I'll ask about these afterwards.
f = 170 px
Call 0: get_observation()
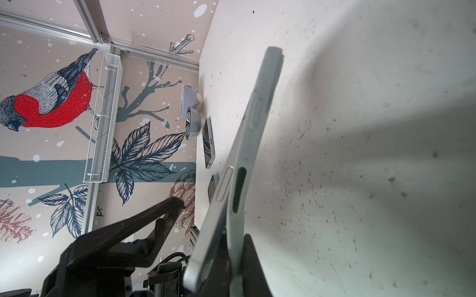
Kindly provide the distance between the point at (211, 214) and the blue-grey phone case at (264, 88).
approx. 74mm
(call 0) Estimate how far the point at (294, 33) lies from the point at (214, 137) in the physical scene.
approx. 336mm
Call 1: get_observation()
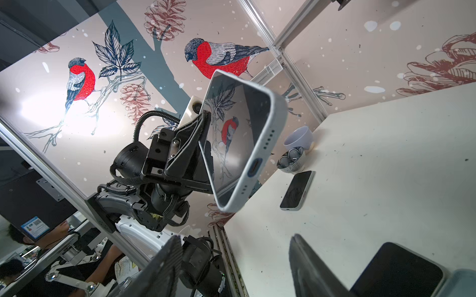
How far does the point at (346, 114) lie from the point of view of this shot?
approx. 712mm
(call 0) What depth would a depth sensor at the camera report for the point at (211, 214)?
approx. 87mm
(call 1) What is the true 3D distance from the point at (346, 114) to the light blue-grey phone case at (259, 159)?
approx. 778mm
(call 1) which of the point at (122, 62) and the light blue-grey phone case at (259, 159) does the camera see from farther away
the point at (122, 62)
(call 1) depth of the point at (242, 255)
approx. 497mm
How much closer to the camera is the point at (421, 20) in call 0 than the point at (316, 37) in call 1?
554mm
